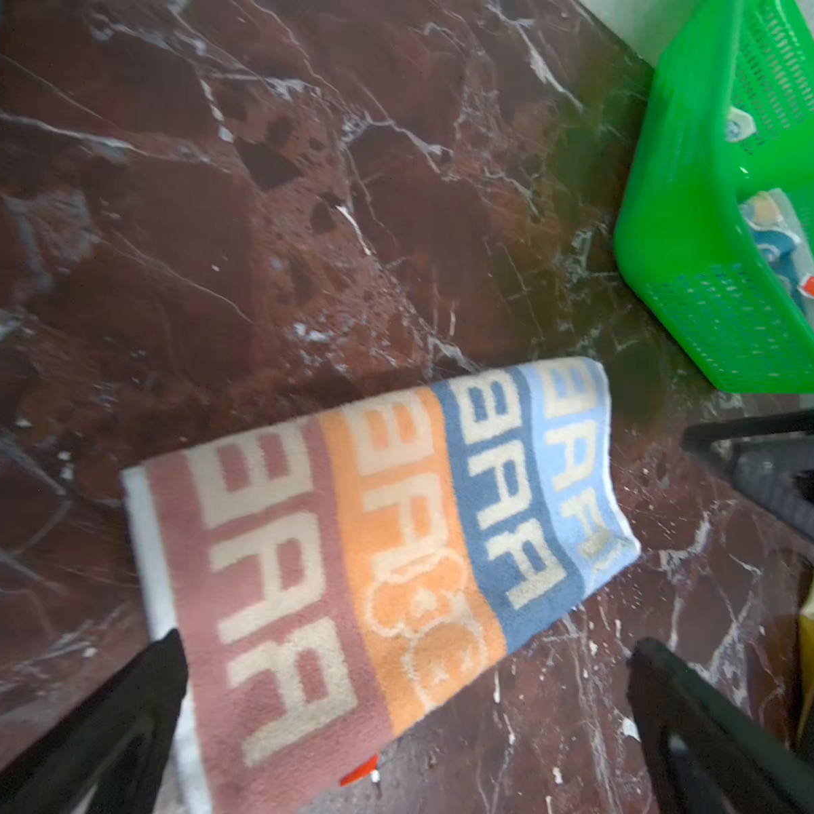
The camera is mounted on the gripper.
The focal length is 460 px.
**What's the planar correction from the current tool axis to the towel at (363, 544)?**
left 1.5cm and down 4.7cm

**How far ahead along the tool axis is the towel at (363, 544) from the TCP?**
~8.6cm

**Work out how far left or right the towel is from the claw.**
left 1.5cm

